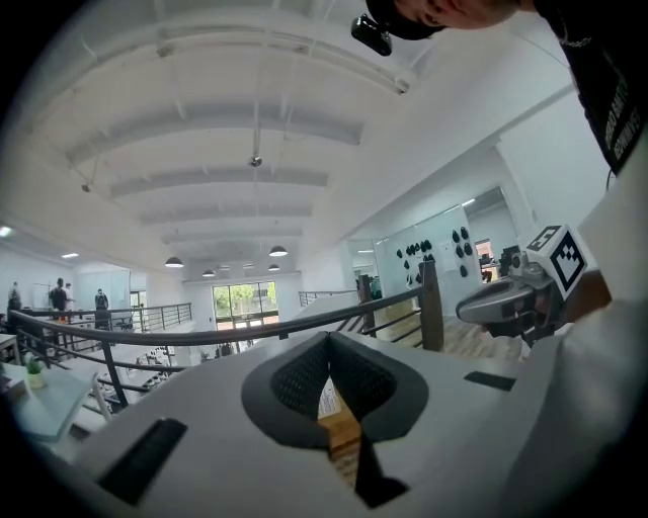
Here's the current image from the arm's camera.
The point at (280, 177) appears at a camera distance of 3.20 metres.
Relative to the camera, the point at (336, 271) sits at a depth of 4.00 metres.
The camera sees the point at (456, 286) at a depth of 2.68 metres.
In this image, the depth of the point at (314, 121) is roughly 1.96 metres.
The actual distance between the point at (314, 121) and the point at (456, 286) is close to 4.16 metres.
